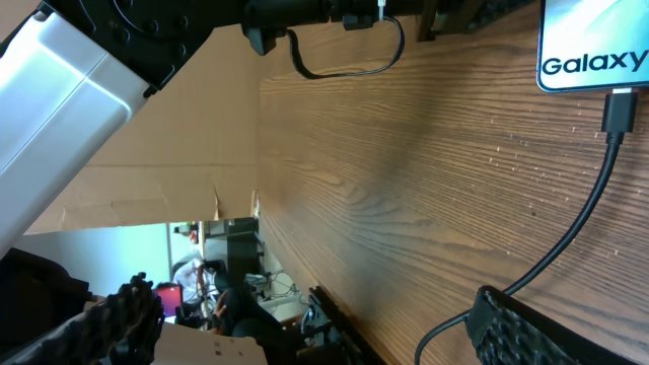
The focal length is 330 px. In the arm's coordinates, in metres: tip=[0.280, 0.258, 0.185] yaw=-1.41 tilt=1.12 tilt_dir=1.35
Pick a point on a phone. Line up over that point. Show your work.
Phone: pixel (593, 37)
Going straight down, the gripper lands at: (632, 231)
Error right in the image ~ -0.021 m
Error up in the image ~ 0.110 m
Image right, in the arm's axes = (cos(yaw), sin(yaw)) = (cos(-1.41), sin(-1.41)) = (0.160, -0.987)
Image up, in the arm's axes = (-sin(yaw), cos(yaw)) = (0.987, 0.160)
Move = error right * image right + error up * image up = -0.021 * (0.160, -0.987) + 0.110 * (0.987, 0.160) = (0.105, 0.038) m
Target = tip + move = (0.280, 0.258) + (0.105, 0.038) = (0.385, 0.296) m
Distance to move = sqrt(0.105**2 + 0.038**2) = 0.112 m
Lined up to begin with (within 0.02 m)? 0.112 >= 0.02, so no
